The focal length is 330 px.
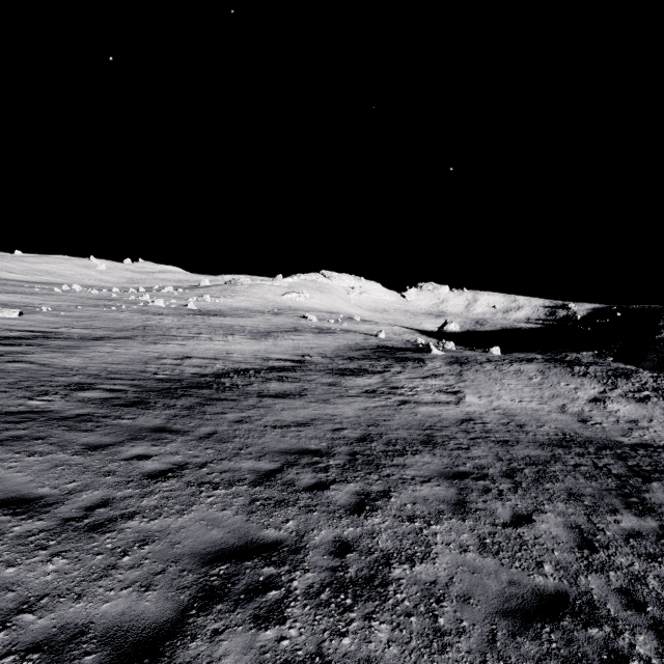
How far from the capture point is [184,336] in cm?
3111

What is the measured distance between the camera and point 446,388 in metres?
20.8

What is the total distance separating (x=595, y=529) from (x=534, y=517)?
3.48 ft

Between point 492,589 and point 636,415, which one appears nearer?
point 492,589

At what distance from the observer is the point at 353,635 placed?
3.67 meters

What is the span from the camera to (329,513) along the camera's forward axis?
6.11 meters

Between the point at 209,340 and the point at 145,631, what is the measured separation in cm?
2874

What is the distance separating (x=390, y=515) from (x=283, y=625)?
120 inches

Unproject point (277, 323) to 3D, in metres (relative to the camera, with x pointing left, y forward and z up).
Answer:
(9.13, 55.62, 1.48)

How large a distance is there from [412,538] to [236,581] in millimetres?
2913

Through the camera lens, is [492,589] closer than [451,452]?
Yes

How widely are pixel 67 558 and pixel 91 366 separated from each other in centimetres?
1528

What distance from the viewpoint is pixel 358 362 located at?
89.6 feet

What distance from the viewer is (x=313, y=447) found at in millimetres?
9375

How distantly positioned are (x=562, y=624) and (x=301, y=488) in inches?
178

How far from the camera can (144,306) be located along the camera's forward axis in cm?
5775

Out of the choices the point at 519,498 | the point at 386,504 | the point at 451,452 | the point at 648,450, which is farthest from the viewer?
the point at 648,450

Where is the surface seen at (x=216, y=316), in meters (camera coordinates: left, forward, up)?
(18.82, 54.00, 2.45)

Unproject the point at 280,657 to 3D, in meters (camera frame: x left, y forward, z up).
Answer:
(0.52, 3.34, -3.27)

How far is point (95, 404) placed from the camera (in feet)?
36.8

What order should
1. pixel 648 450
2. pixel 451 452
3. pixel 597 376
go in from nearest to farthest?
pixel 451 452 → pixel 648 450 → pixel 597 376

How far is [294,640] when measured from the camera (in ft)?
11.6

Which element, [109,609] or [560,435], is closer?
[109,609]
